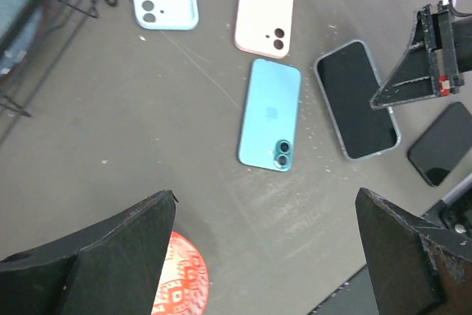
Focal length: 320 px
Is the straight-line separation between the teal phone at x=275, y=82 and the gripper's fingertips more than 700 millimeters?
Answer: No
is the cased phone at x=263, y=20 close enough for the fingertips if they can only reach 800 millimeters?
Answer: Yes
